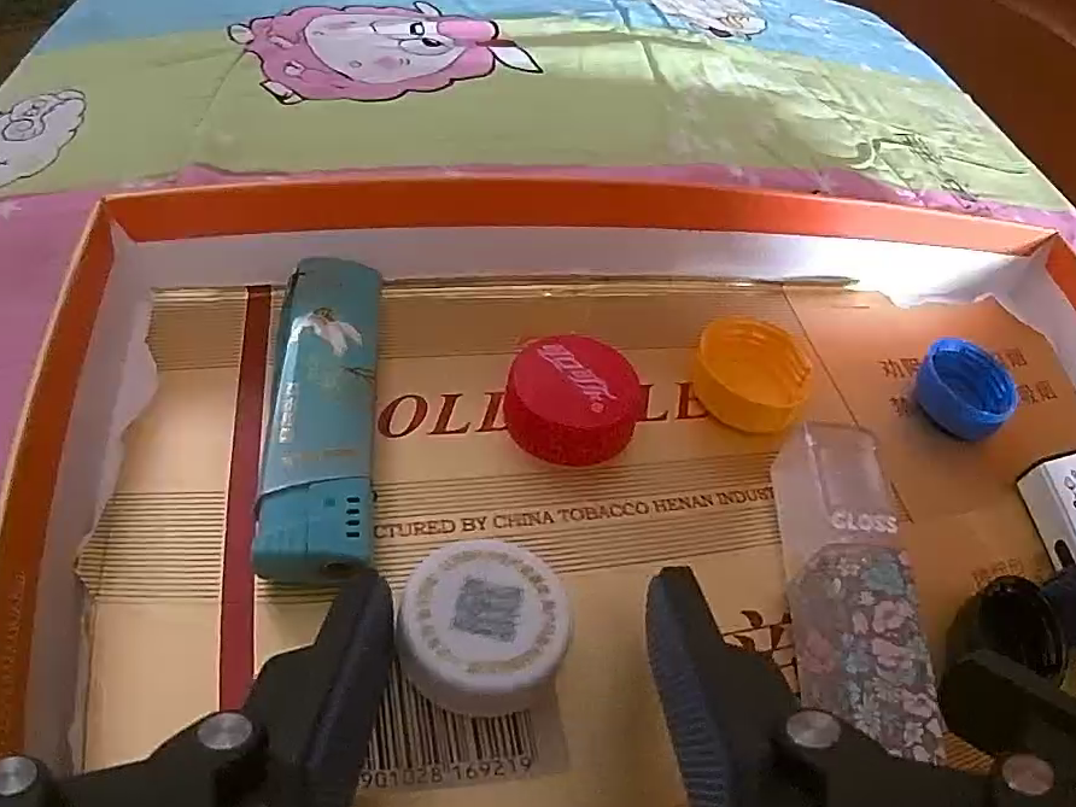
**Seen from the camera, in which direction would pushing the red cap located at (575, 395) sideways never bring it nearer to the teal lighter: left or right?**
right

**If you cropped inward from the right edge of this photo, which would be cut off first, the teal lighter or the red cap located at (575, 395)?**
the red cap

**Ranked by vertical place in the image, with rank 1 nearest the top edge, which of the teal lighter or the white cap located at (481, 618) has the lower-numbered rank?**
the teal lighter

